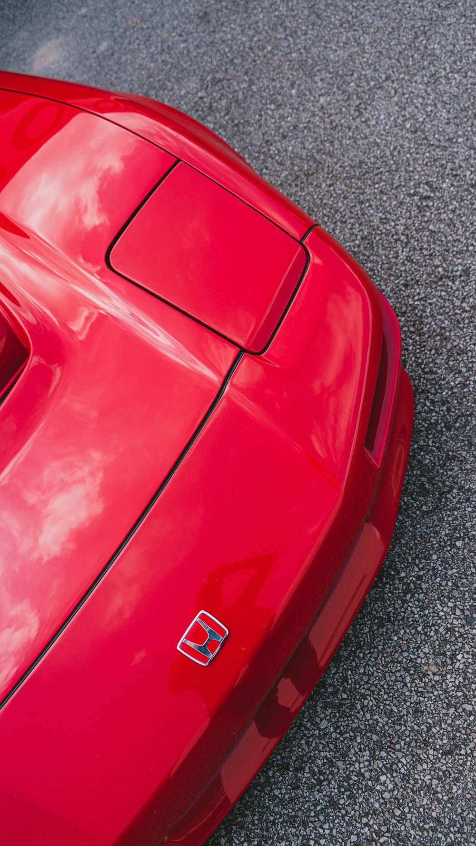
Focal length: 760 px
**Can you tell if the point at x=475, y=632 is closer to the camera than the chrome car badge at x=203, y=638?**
No.

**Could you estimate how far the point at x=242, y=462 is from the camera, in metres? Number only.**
1.08

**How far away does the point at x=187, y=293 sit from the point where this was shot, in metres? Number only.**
1.16

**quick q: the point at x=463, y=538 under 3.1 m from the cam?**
Yes.

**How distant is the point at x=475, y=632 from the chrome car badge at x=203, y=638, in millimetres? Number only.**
582

